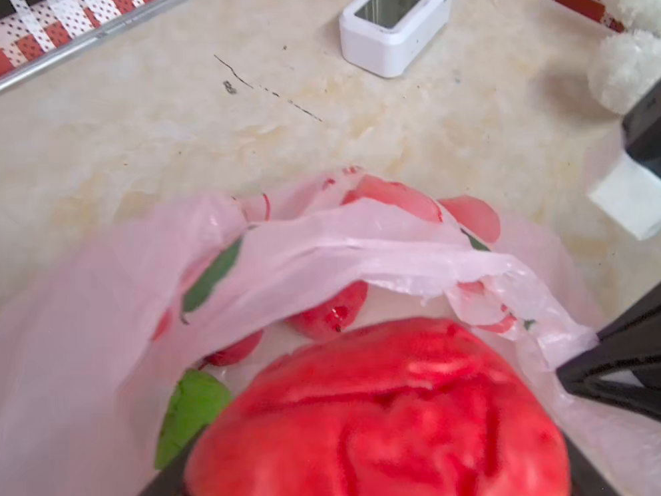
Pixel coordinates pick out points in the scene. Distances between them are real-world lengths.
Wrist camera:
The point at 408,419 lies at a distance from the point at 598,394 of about 18.8 centimeters.
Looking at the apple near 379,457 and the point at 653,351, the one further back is the point at 653,351.
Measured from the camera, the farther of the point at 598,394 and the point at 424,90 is the point at 424,90.
